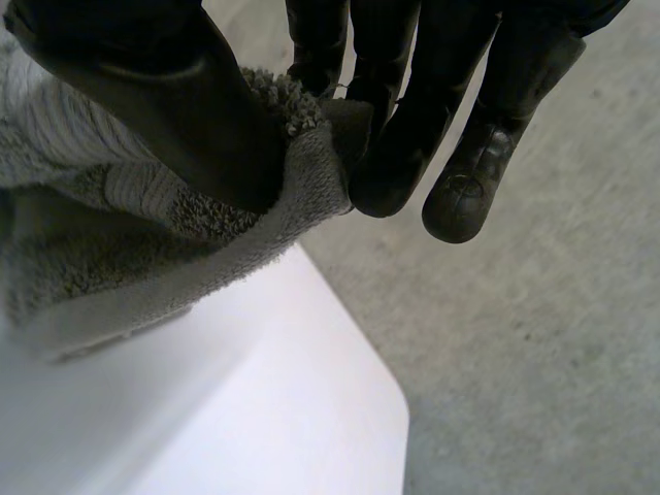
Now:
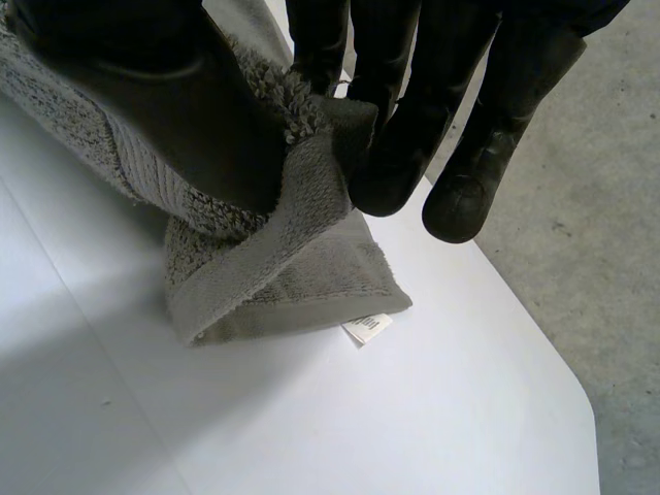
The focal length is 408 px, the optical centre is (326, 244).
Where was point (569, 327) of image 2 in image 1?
[391, 338]
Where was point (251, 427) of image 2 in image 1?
out of view
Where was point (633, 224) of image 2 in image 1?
[438, 246]
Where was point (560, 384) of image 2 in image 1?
[379, 391]
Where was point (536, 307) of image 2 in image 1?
[364, 321]
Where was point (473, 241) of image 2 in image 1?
[308, 259]
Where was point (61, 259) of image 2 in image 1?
out of view
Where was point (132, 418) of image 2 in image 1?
out of view
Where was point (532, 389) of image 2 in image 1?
[347, 401]
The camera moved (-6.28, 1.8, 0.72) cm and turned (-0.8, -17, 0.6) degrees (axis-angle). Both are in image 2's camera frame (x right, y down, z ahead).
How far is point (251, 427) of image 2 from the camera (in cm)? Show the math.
In image 1: out of view, so can't triangulate
Depth ≈ 20.1 cm
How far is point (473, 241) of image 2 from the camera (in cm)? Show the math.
In image 1: (308, 259)
Lens distortion: small
Without the rotation = (308, 259) rotated by (0.8, 17, -0.6) degrees = (431, 253)
Parallax in x = 431 - 473 = -42 px
Pixels from centre = 431 - 326 = 105 px
Depth = (focal length × move right - pixels from centre × move ahead) / parallax = (408 × (-6.28) - 105 × 0.72) / (-42) = (-2562.24 - 75.6) / (-42) = -2637.84 / (-42) = 62.8 cm
